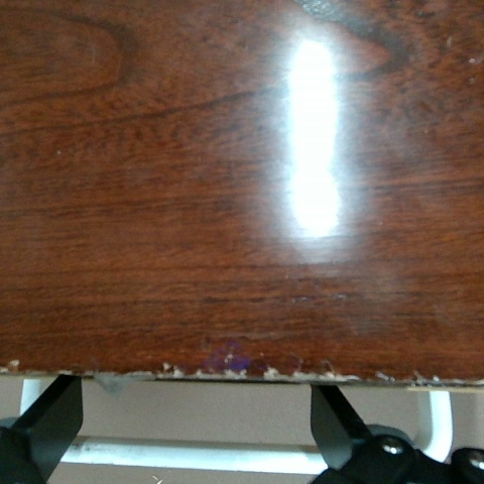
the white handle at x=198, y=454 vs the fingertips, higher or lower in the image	lower
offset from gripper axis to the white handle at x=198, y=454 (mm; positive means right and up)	1, -19
